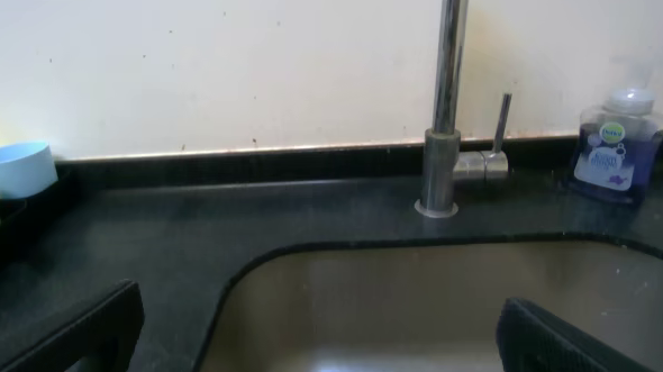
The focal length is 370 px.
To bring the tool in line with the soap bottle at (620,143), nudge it right.
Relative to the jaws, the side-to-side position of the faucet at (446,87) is 103 millimeters to the right.
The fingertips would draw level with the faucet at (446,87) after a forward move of 288 millimeters.
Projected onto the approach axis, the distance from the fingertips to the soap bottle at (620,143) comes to 266 millimeters.
